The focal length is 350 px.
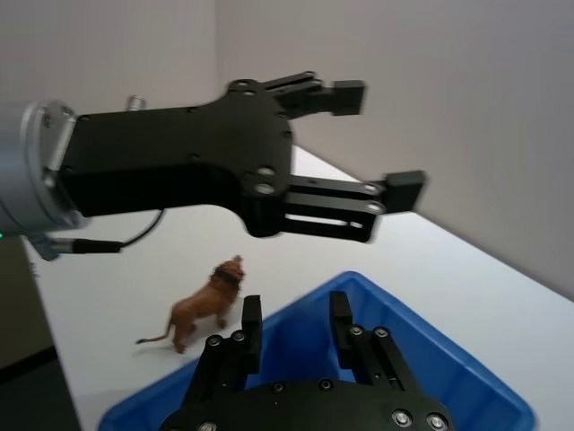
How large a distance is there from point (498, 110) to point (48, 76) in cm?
76.3

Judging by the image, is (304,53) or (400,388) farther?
(304,53)

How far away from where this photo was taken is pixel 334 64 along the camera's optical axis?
603 millimetres

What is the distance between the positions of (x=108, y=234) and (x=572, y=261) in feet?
1.98

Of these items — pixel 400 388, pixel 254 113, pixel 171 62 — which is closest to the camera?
pixel 400 388

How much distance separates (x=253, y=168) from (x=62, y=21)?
0.71 m

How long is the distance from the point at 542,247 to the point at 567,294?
6.6 cm

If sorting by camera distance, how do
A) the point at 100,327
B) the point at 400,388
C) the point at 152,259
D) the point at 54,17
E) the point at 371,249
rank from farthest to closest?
1. the point at 54,17
2. the point at 371,249
3. the point at 152,259
4. the point at 100,327
5. the point at 400,388

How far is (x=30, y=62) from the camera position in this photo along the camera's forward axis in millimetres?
638

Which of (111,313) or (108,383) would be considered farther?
(111,313)

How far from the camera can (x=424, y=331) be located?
11.50 inches

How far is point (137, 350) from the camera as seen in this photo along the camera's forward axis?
0.34 metres

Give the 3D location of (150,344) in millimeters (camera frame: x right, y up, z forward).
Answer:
(-135, -128, 351)

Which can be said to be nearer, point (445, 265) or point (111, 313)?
point (111, 313)

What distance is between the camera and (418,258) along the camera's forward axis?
0.48 meters

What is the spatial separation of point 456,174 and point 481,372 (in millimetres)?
314

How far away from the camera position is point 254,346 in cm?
14.5

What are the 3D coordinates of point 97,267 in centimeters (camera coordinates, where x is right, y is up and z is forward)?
(-23.2, -6.3, 43.3)

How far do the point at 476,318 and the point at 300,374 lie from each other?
8.60 inches

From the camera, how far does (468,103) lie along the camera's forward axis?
457 mm

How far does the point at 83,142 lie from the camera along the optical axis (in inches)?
5.73

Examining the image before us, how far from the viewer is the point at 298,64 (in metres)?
0.67

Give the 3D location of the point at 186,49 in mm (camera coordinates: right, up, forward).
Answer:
(-227, 382, 808)
